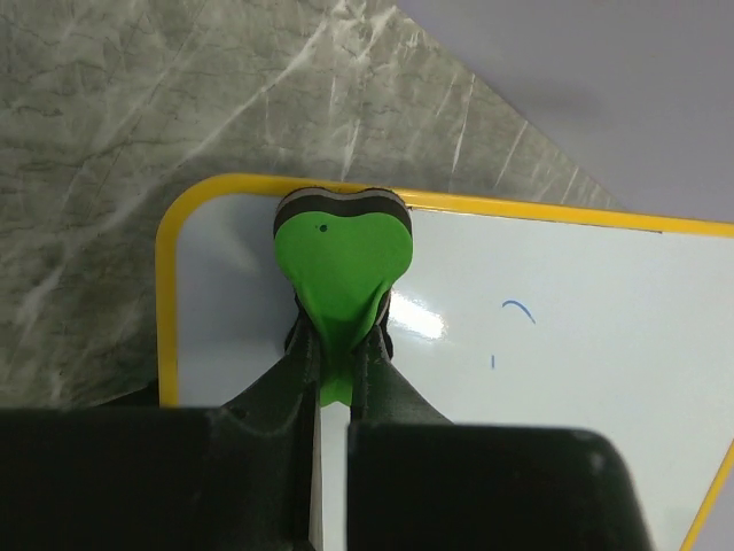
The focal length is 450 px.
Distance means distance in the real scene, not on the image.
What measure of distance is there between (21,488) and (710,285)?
22.9 cm

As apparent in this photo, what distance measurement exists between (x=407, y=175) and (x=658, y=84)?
0.14 meters

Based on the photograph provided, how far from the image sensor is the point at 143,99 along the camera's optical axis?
147 millimetres

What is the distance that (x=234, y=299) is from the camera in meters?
0.14

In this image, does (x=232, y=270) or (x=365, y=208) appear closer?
(x=365, y=208)

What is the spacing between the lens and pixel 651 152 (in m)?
0.36

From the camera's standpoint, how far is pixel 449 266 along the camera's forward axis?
156 millimetres

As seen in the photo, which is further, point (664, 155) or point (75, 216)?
point (664, 155)

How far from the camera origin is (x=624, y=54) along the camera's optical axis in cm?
22.0

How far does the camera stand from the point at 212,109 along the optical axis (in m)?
0.17

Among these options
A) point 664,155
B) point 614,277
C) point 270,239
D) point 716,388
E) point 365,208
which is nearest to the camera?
point 365,208

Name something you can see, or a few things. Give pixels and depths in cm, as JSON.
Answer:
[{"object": "green eraser", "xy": [342, 247], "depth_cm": 11.6}]

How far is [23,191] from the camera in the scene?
0.13 meters

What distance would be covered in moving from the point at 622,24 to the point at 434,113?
99 millimetres

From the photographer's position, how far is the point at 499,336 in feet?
0.56

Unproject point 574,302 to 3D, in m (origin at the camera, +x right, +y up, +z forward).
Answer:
(0.081, -0.009, 0.173)

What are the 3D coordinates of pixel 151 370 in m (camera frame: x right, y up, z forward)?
(-0.085, -0.037, 0.178)

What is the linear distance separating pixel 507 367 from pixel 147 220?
0.482 ft
